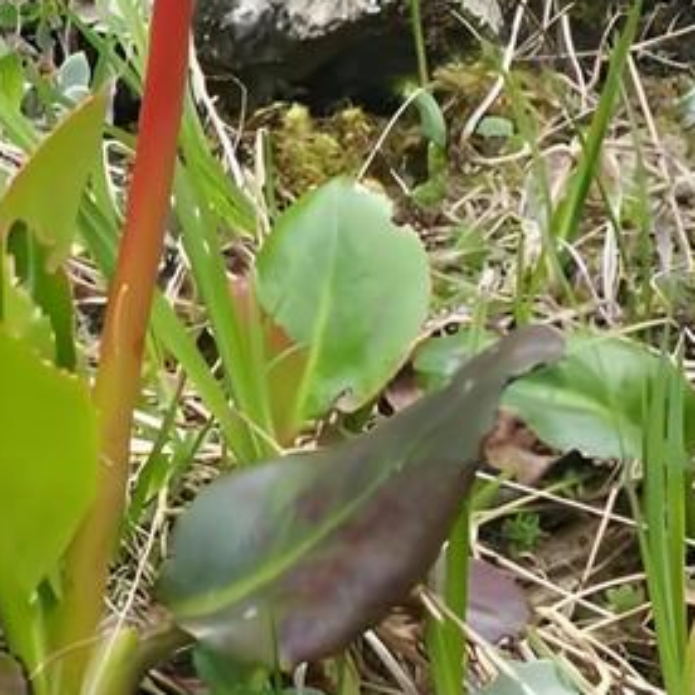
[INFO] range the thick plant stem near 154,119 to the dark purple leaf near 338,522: 8.1 cm
